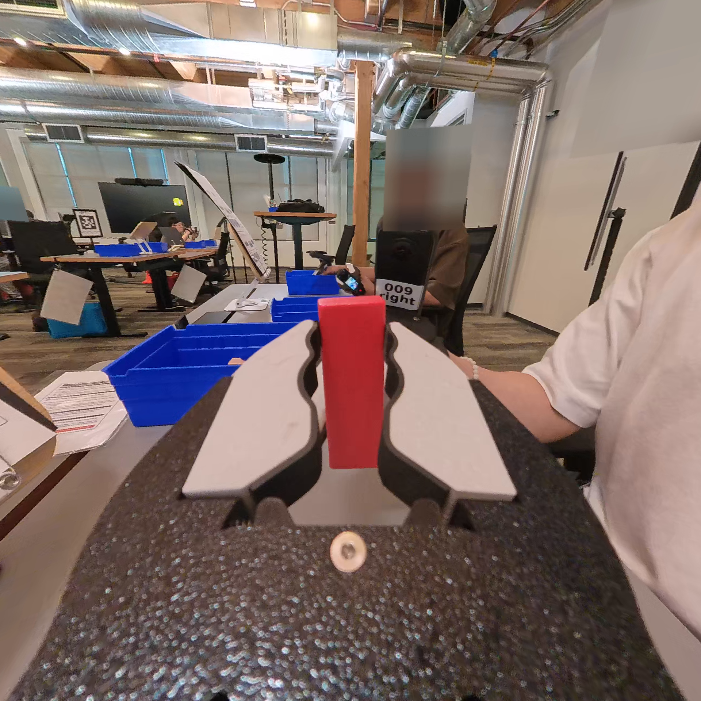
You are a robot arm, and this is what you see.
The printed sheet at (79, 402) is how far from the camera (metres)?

0.509m

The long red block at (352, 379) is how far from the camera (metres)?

0.141m

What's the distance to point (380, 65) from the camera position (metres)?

3.258m

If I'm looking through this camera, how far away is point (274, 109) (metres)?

4.548m

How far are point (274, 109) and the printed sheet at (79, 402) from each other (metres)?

5.599m

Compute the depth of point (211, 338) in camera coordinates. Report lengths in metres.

0.602m

